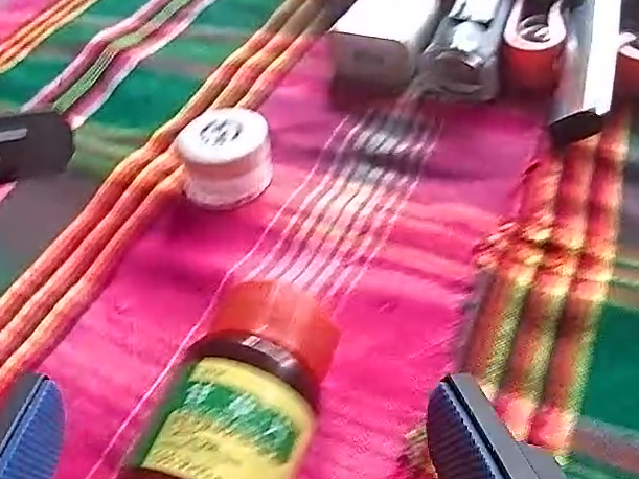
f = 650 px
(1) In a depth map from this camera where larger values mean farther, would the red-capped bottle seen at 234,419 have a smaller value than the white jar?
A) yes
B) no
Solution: A) yes
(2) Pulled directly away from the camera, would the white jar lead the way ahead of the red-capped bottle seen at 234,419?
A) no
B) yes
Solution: B) yes
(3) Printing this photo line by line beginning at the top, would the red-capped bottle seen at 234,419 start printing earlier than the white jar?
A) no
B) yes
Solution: A) no
